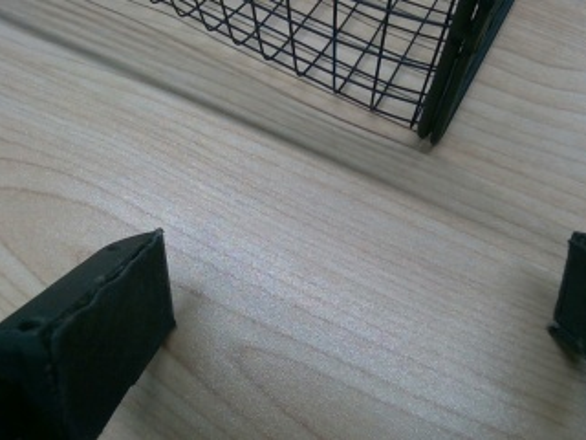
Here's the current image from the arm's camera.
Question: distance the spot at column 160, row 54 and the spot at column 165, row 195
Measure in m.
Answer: Roughly 0.056 metres in a straight line.

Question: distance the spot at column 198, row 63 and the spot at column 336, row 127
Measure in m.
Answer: Roughly 0.052 metres in a straight line.

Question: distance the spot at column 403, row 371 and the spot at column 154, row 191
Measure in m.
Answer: Roughly 0.079 metres in a straight line.

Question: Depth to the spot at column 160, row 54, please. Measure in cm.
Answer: Its depth is about 13.7 centimetres.

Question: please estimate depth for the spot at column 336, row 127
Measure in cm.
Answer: Roughly 11.8 centimetres from the viewpoint.

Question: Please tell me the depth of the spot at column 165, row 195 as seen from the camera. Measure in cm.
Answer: Around 11.1 centimetres.

